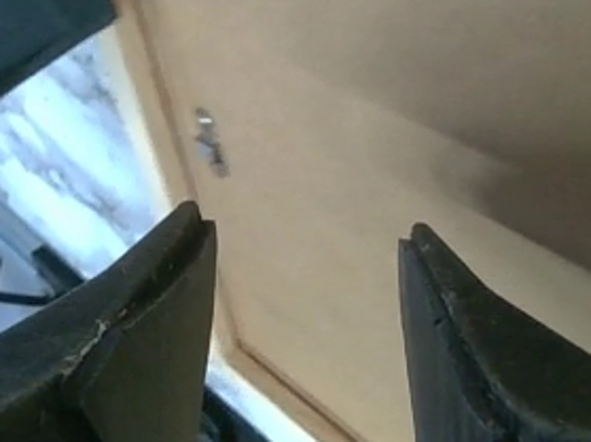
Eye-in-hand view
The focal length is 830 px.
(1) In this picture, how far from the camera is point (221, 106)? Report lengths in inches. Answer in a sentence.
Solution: Looking through the camera, point (221, 106) is about 8.4 inches away.
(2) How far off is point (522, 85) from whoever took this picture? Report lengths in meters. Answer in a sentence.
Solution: From the viewpoint of this photo, point (522, 85) is 0.130 meters away.
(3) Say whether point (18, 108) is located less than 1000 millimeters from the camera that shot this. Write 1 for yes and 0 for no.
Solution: 1
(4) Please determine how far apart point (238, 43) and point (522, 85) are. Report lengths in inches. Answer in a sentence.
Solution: The actual distance between point (238, 43) and point (522, 85) is close to 3.1 inches.
